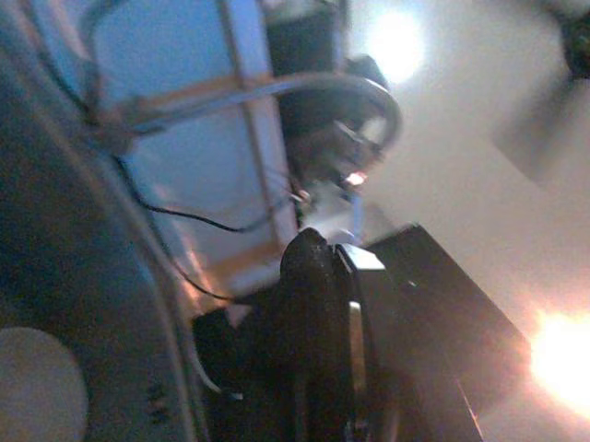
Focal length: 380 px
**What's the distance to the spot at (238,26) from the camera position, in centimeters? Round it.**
43 cm

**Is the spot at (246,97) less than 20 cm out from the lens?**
no

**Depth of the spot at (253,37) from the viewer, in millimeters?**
436 mm

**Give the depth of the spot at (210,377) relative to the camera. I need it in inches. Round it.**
21 in

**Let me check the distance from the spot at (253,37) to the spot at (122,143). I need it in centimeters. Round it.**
19 cm

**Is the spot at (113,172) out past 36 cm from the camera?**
yes

